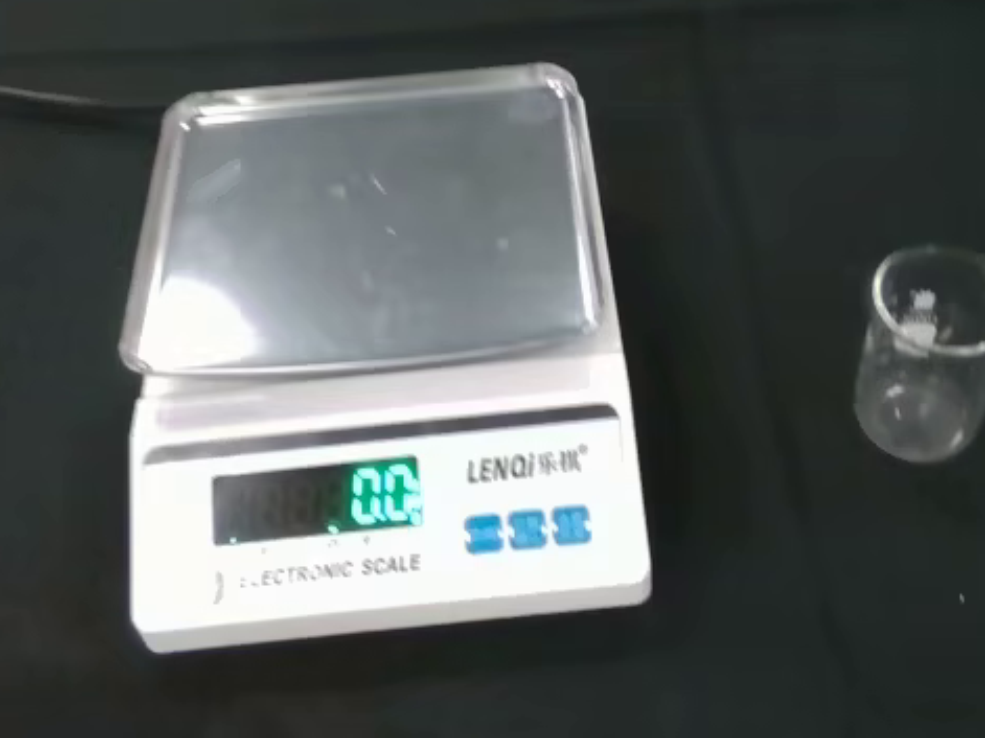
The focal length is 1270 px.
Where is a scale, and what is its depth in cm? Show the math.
Pixel: (385, 414)
Endpoints: (146, 376), (618, 329)
Span in the image = sqrt((618 - 146)^2 + (376 - 329)^2) = 474 px
Physical span ≈ 18.0 cm
Depth = focal length * physical span / span in the image = 1270 * 18.0 / 474 = 48.2 cm
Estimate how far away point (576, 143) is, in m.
0.545
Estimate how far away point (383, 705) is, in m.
0.456
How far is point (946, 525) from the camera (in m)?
0.491
